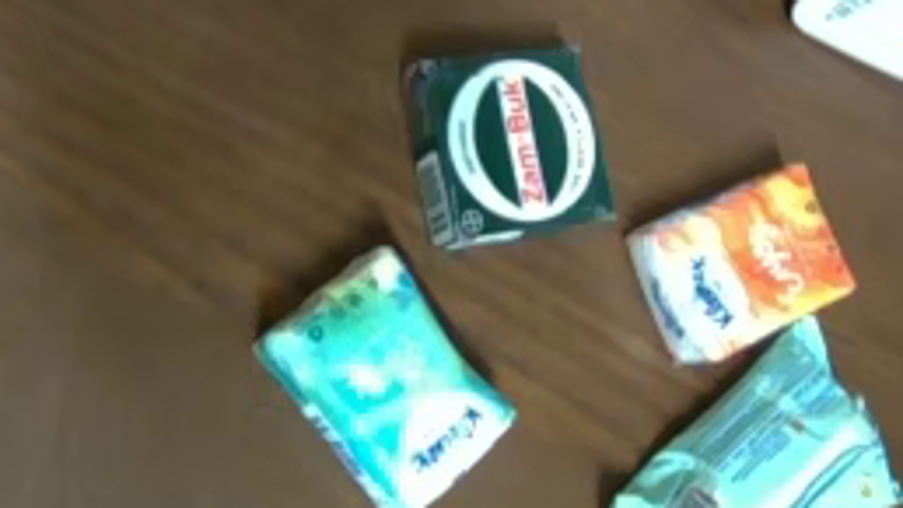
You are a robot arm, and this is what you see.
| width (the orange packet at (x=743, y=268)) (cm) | 5.2 |
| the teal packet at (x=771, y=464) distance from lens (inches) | 15.8 |
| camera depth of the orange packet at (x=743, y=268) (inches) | 16.3 |
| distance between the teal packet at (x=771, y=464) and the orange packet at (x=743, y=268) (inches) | 2.8 |
